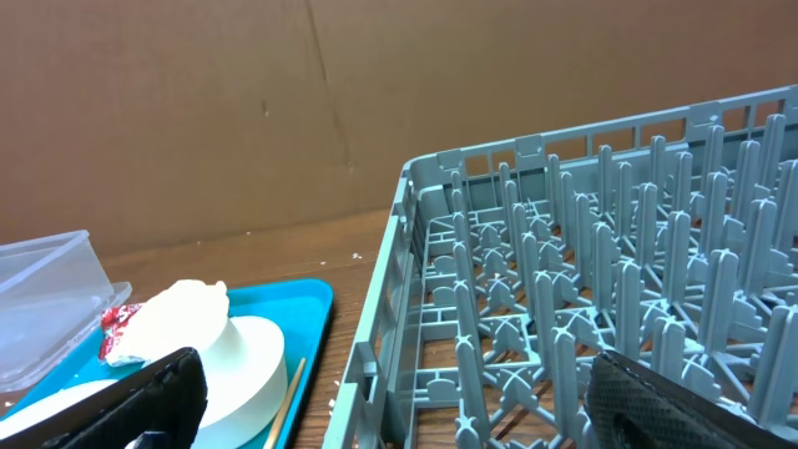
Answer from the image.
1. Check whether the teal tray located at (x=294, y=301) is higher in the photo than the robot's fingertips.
Yes.
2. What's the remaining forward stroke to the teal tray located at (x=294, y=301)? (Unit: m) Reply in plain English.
0.313 meters in the pointing direction.
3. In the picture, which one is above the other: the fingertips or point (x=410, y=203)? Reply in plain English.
Point (x=410, y=203) appears above the fingertips in the picture.
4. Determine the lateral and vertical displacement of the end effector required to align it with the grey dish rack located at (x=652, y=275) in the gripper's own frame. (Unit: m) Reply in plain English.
You'd move 0.224 meters to the right and 0.116 meters down.
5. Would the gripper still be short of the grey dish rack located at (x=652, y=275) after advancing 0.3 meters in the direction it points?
No.
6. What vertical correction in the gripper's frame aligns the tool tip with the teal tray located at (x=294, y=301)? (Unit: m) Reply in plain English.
The TCP, moving up or down in the gripper frame to center on the teal tray located at (x=294, y=301), needs to go 0.204 meters down.
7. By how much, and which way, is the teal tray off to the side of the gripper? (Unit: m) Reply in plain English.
My estimate is 0.118 meters to the left.
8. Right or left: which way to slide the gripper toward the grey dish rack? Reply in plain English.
The grey dish rack? right.
